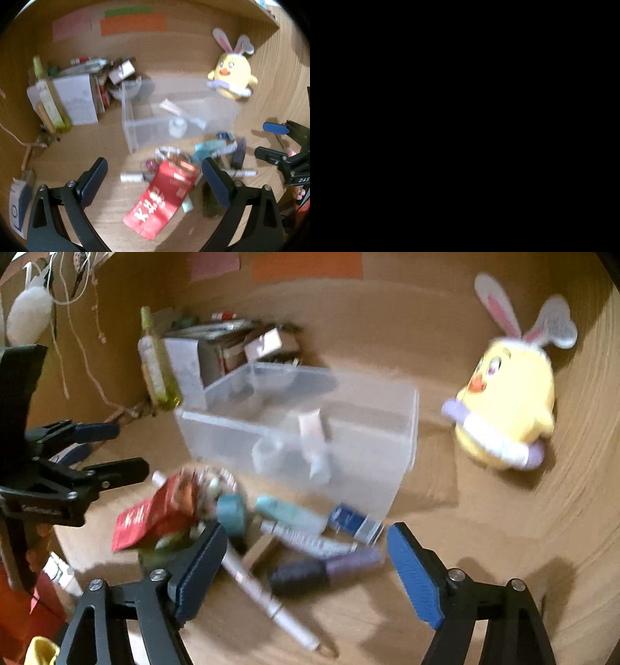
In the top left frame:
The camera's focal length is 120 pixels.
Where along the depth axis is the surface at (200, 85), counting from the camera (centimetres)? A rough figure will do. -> 34
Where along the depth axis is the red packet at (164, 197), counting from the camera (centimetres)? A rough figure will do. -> 14
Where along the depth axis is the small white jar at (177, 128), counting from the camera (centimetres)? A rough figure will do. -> 21
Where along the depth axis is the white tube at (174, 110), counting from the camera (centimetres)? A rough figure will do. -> 31
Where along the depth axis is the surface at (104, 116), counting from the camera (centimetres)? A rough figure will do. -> 31
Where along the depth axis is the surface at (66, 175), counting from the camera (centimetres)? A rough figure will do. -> 18
